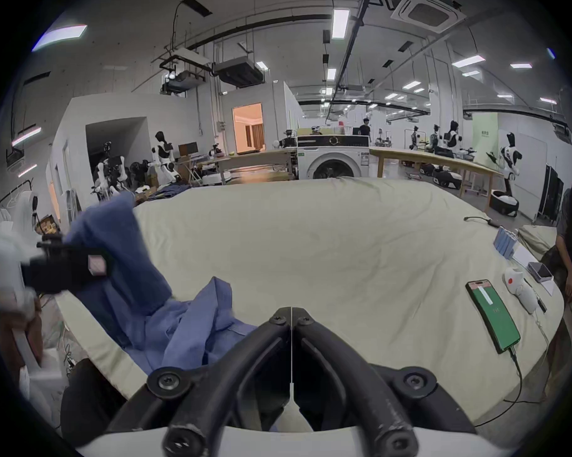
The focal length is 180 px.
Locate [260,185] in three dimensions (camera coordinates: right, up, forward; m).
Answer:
(-0.150, 0.251, 1.013)

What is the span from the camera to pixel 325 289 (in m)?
0.276

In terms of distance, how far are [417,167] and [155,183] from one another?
25.645 feet

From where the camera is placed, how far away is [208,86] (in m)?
4.470

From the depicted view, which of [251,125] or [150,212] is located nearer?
[150,212]

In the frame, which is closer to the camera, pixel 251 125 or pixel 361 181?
pixel 361 181

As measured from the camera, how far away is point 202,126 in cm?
515.1

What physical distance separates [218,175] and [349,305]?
13.497 feet

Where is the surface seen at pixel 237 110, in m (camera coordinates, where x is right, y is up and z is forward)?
(-1.865, 4.497, 5.657)

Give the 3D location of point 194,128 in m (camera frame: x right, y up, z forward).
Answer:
(-3.265, 3.545, 5.149)

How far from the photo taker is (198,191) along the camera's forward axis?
1.073 m

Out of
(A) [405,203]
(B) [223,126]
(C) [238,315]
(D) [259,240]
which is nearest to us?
(C) [238,315]

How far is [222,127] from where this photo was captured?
5593mm

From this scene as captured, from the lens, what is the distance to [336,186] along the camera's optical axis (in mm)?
833

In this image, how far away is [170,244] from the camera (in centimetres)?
45.4

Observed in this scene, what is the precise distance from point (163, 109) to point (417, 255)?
6.462m

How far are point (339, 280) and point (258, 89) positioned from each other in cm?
701.4

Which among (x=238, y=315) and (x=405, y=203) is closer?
(x=238, y=315)

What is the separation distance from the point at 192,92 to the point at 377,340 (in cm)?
750.2

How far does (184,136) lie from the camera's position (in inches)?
188.87

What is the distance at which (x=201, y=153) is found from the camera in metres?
5.500

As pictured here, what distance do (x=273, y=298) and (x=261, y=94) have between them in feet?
22.711

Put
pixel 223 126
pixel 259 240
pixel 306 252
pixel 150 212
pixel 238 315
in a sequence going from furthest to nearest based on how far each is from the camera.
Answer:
pixel 223 126, pixel 150 212, pixel 259 240, pixel 306 252, pixel 238 315
